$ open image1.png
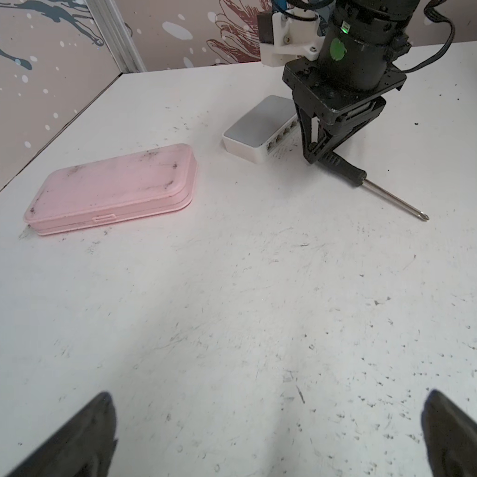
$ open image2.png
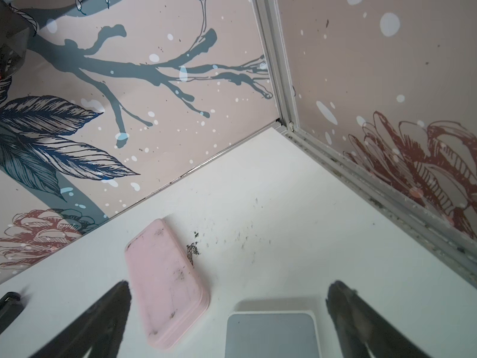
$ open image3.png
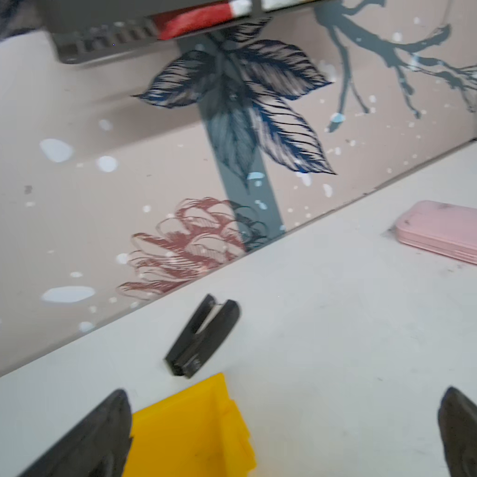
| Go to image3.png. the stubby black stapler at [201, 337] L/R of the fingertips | left |
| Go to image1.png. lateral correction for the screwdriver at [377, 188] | right |
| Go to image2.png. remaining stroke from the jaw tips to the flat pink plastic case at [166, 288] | 13.2 cm |
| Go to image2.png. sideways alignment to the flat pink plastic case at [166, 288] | left by 9.1 cm |
